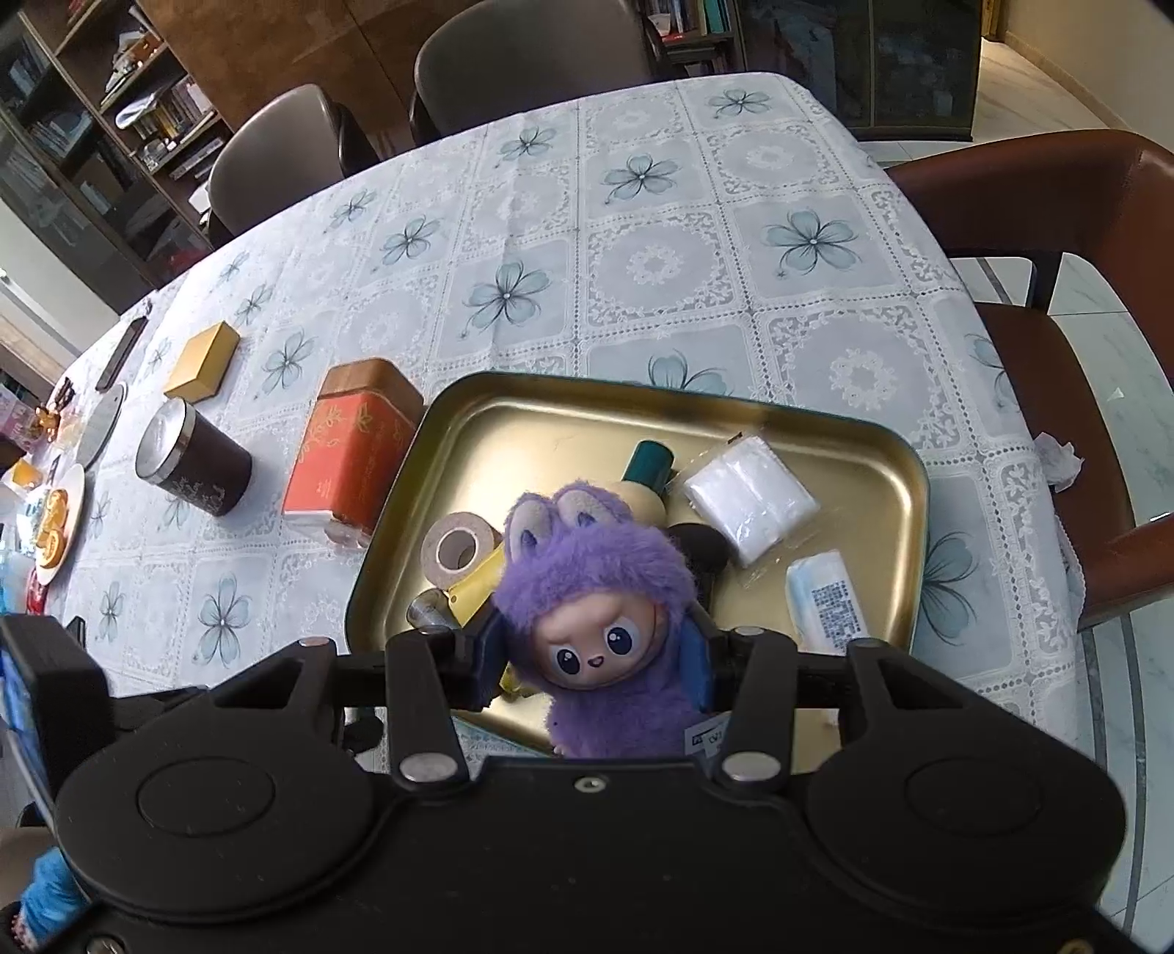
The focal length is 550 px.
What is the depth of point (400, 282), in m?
0.48
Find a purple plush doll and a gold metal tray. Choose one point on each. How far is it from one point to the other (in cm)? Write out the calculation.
Purple plush doll: at (593, 594), depth ≈ 11.7 cm
Gold metal tray: at (495, 439), depth ≈ 35.9 cm
Offset across the image ≈ 8.2 cm
Depth offset = 35.9 − 11.7 = 24.2 cm
Total distance = √(offset across the image² + depth offset²) = √(8.2² + 24.2²) = 25.6 cm
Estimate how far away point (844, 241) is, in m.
0.36
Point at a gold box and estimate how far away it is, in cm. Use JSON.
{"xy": [197, 376], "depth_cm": 48.6}
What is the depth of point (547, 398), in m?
0.35
